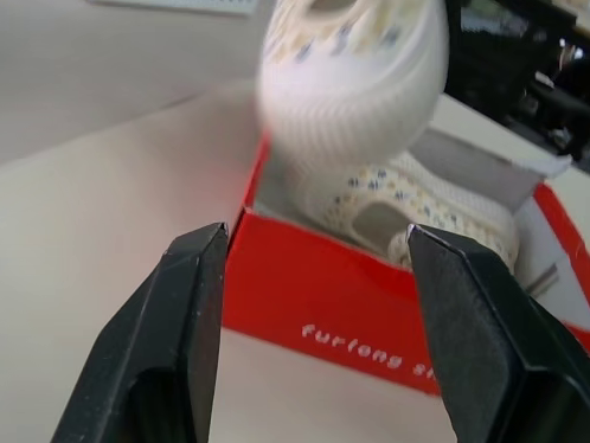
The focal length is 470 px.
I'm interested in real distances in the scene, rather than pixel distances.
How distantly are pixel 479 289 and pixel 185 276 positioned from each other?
0.046m

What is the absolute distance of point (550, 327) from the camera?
0.067 m

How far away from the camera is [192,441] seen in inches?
2.65

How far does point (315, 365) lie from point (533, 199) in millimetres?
211

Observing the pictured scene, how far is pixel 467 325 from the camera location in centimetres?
7.5

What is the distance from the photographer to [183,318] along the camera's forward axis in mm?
66

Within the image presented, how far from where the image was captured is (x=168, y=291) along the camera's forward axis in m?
0.070

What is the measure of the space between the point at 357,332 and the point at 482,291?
0.533ft

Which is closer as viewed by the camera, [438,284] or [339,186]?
[438,284]

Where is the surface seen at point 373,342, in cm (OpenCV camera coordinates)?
(3.9, 6.0, 23.2)

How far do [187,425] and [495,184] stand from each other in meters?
0.327

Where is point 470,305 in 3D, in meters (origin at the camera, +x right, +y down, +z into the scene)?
(0.028, 0.013, 0.074)

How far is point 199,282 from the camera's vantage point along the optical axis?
7.3cm

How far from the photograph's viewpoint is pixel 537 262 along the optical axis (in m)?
0.308

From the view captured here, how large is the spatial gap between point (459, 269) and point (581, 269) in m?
0.237

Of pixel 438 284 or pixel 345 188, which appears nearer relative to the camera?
pixel 438 284

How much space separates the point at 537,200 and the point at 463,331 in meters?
0.300

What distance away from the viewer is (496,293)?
0.072 m

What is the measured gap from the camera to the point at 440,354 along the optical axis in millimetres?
86

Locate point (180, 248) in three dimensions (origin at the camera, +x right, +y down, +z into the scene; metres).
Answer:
(-0.020, 0.005, 0.081)
